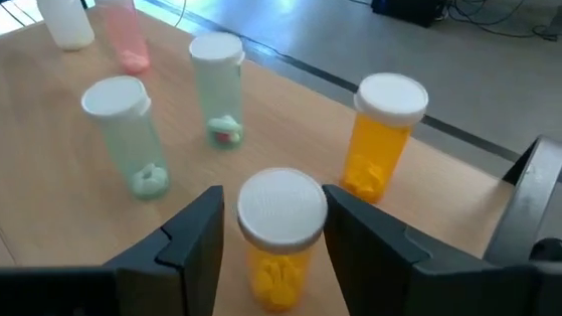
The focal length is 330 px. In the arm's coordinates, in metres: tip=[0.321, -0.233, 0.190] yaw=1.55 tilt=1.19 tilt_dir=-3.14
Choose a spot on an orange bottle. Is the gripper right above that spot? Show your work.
Orange bottle: pixel (278, 235)
Going straight down, the gripper lands at: (279, 197)
Error right in the picture ~ -0.002 m
Error up in the picture ~ -0.021 m
Picture right, in the arm's axes = (cos(yaw), sin(yaw)) = (cos(1.55), sin(1.55)) = (0.021, 1.000)
Picture up, in the arm's axes = (-sin(yaw), cos(yaw)) = (-1.000, 0.021)
Move = error right * picture right + error up * picture up = -0.002 * (0.021, 1.000) + (-0.021) * (-1.000, 0.021) = (0.021, -0.002) m
New position = tip + move = (0.321, -0.233) + (0.021, -0.002) = (0.342, -0.235) m
Distance to move = sqrt(0.021**2 + (-0.002)**2) = 0.021 m
Lined up (within 0.02 m)? 0.021 >= 0.02, so no
